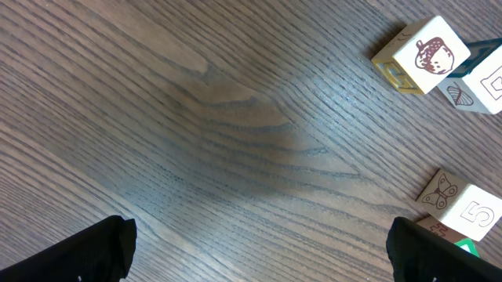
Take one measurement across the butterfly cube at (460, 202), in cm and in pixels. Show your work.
Physical size ≈ 3.1 cm
Edge pixels: (448, 227), (471, 184)
Apparent size = sqrt((471 - 448)^2 + (227 - 184)^2) = 49 px
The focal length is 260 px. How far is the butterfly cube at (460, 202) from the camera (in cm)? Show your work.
Distance = focal length * physical size / apparent size = 260 * 3.1 / 49 = 16.4 cm
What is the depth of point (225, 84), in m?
0.175
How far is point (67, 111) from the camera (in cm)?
18.1
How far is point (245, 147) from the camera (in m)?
0.184
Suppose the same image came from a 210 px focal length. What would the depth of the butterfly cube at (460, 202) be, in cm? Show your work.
Distance = focal length * physical size / apparent size = 210 * 3.1 / 49 = 13.3 cm
